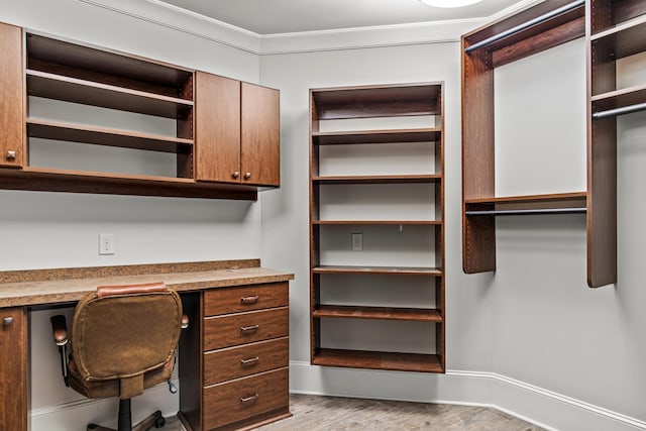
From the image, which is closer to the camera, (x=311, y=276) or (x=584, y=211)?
(x=584, y=211)

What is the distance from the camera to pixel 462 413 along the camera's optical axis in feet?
8.54

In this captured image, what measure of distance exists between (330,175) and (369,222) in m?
0.55

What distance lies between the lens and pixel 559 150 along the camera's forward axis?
237 centimetres

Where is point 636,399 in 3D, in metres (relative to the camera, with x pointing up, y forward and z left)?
(-0.89, 2.01, -1.52)

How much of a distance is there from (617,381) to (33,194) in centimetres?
314

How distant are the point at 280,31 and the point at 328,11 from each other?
440 mm

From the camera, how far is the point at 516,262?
2.58 m

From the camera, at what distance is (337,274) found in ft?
9.27

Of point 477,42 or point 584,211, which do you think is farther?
point 477,42

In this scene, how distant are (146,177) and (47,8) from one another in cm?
106

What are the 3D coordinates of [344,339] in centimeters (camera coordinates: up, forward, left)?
(-88, 293, -15)

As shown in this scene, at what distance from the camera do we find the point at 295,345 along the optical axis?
2980mm

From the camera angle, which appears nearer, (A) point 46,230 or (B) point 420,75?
(A) point 46,230

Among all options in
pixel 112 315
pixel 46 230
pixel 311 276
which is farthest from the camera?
pixel 311 276

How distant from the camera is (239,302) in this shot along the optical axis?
2330mm

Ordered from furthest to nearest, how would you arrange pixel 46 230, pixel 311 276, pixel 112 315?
pixel 311 276, pixel 46 230, pixel 112 315

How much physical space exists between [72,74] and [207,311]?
1.49 metres

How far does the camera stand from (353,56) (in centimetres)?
294

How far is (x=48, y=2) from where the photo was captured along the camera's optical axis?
224 cm

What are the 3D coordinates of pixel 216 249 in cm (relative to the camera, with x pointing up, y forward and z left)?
(-23, 282, 72)

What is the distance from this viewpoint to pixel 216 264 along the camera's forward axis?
2.80 metres

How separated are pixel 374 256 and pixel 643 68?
1.79 m
